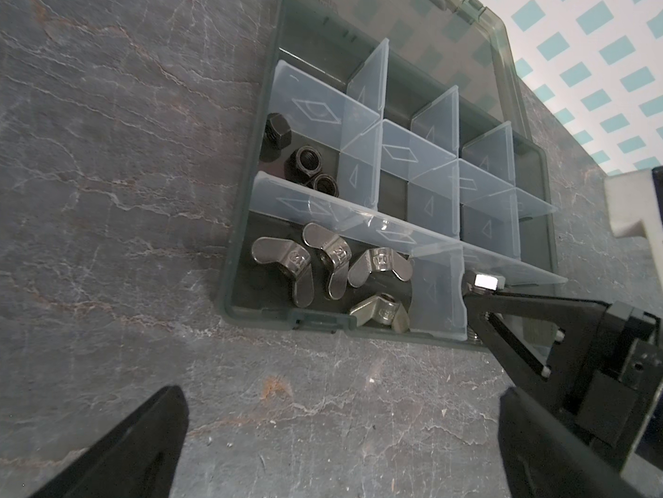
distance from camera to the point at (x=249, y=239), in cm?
Approx. 20.3 centimetres
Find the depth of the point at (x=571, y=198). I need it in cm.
Approx. 44.8 centimetres
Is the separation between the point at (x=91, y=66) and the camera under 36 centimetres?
Yes
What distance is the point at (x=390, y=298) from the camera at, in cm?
Approx. 23.9 centimetres
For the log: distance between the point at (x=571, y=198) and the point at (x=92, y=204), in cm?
Approx. 55.4 centimetres
